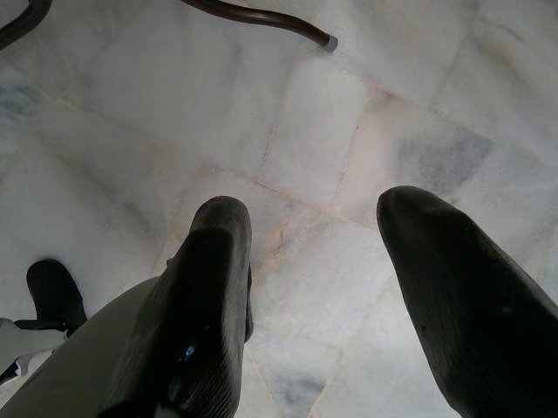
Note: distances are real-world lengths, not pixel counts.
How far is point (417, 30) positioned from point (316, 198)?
38.5cm

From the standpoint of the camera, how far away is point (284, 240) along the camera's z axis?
65.1cm

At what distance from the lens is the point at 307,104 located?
2.161ft

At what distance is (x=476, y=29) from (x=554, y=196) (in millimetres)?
365

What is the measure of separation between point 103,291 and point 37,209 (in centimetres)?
19.0

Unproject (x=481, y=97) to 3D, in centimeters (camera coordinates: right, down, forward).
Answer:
(39.4, -21.0, 68.3)

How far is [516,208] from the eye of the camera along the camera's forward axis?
684 mm

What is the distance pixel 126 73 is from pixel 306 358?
0.624 metres

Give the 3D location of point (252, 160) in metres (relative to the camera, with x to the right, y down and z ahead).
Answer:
(-0.051, -0.081, 0.651)

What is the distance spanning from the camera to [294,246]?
65.2 cm

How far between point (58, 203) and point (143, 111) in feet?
0.741

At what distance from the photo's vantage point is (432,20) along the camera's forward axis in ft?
2.238

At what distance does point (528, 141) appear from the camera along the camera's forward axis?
27.01 inches

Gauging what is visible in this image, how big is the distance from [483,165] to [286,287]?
45.0 cm

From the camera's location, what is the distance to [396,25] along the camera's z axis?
67.6cm

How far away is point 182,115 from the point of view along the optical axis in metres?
0.646

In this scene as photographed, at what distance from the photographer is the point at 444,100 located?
2.223ft

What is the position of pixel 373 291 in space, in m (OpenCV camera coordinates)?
(0.176, 0.163, 0.658)
